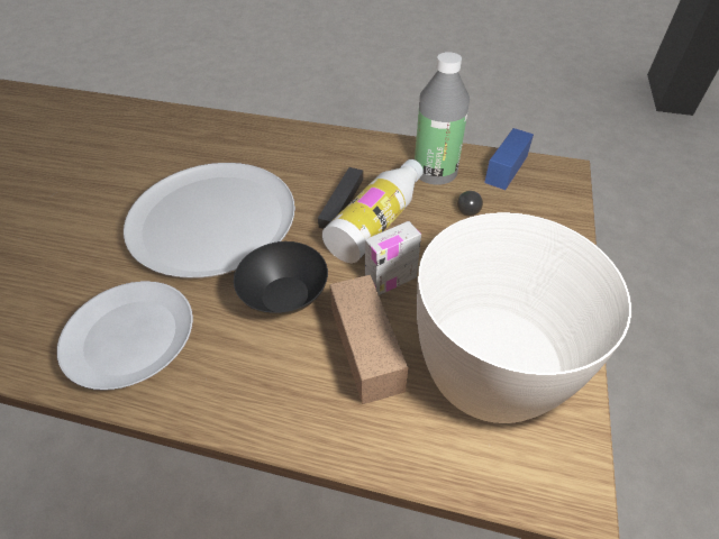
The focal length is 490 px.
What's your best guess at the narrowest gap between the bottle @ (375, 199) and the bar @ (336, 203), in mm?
13
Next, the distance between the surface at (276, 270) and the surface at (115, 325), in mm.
190
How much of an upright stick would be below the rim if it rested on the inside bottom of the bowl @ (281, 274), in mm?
36
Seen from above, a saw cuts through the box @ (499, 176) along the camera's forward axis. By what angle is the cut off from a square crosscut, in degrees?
58
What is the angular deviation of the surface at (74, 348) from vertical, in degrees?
65
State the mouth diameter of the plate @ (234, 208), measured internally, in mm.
221
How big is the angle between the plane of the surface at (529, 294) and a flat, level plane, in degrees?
76
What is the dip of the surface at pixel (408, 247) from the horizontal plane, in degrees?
90
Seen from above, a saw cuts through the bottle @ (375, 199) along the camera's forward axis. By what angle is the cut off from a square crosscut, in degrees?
56
